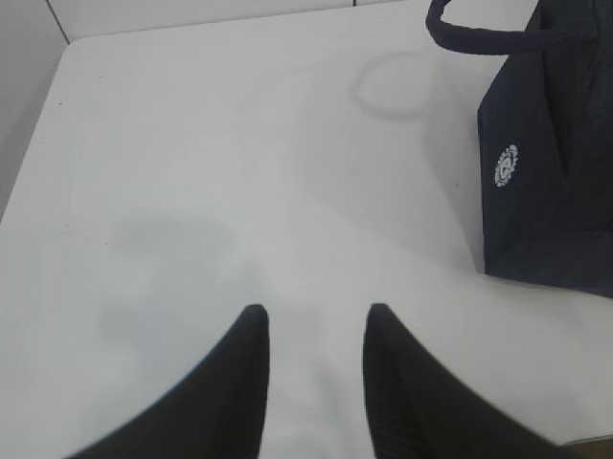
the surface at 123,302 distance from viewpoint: 40 centimetres
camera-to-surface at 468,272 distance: 40 centimetres
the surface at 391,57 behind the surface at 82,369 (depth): 22 centimetres
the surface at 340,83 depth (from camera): 56 centimetres
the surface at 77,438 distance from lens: 34 centimetres
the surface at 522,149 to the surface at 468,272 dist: 11 centimetres
